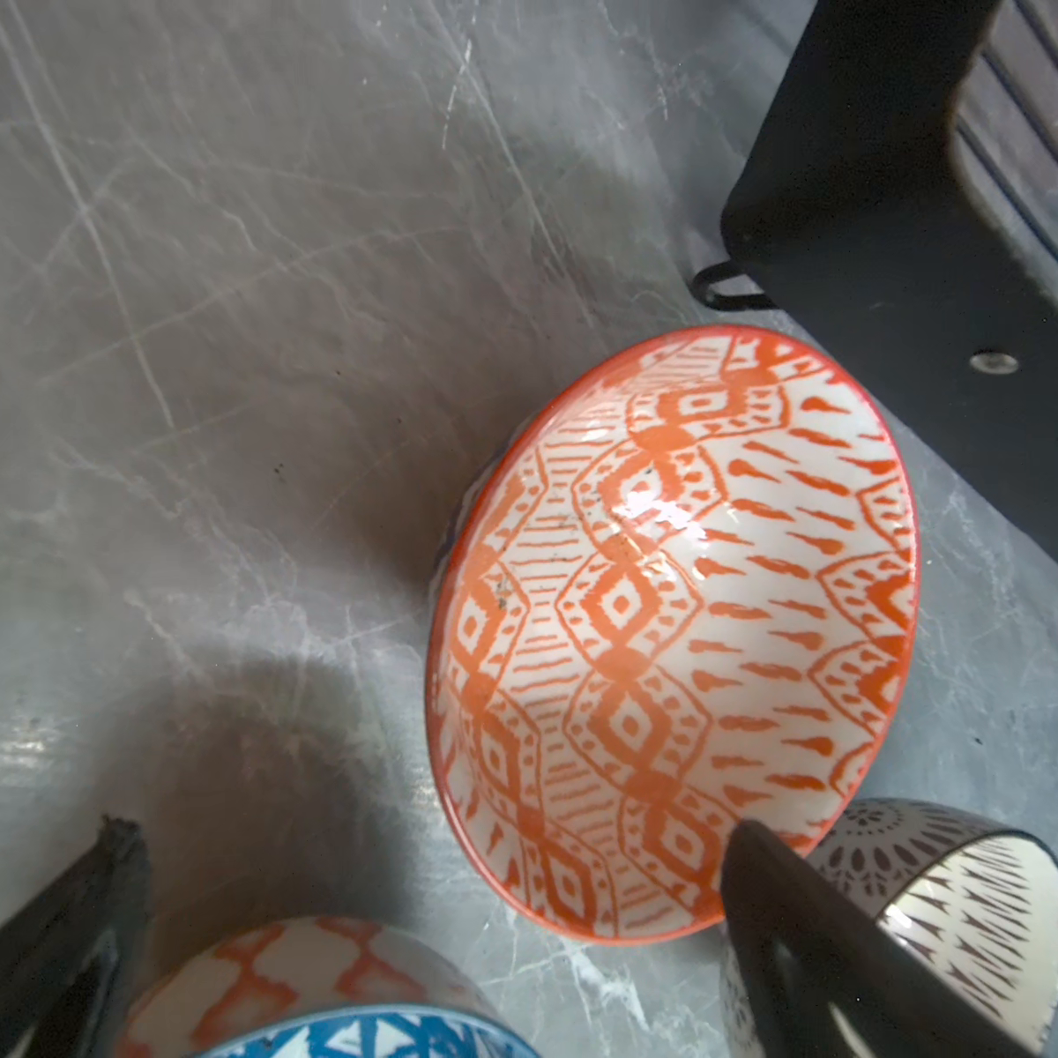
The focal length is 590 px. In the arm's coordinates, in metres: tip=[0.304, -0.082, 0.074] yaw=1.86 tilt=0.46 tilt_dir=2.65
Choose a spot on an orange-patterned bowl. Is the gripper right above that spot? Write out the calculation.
Orange-patterned bowl: pixel (670, 648)
Where the gripper would land: (353, 694)
Offset right in the picture ≈ 0.085 m
Offset up in the picture ≈ 0.007 m
Picture right, in the arm's axes = (cos(yaw), sin(yaw)) = (cos(1.86), sin(1.86)) = (-0.285, 0.958)
Picture up, in the arm's axes = (-sin(yaw), cos(yaw)) = (-0.958, -0.285)
Move = offset right · picture right + offset up · picture up = 0.085 · (-0.285, 0.958) + 0.007 · (-0.958, -0.285) = (-0.031, 0.079) m
New position = tip + move = (0.304, -0.082) + (-0.031, 0.079) = (0.273, -0.003) m
Length of the move = √((-0.031)² + 0.079²) = 0.085 m
Lined up (within 0.02 m)? 0.085 ≥ 0.02, so no
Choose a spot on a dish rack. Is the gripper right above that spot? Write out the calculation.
Dish rack: pixel (947, 266)
Where the gripper would land: (353, 694)
Offset right in the picture ≈ 0.104 m
Offset up in the picture ≈ 0.093 m
Picture right, in the arm's axes = (cos(yaw), sin(yaw)) = (cos(1.86), sin(1.86)) = (-0.285, 0.958)
Picture up, in the arm's axes = (-sin(yaw), cos(yaw)) = (-0.958, -0.285)
Move = offset right · picture right + offset up · picture up = 0.104 · (-0.285, 0.958) + 0.093 · (-0.958, -0.285) = (-0.119, 0.073) m
New position = tip + move = (0.304, -0.082) + (-0.119, 0.073) = (0.185, -0.009) m
Length of the move = √((-0.119)² + 0.073²) = 0.140 m
Lined up (within 0.02 m)? 0.140 ≥ 0.02, so no
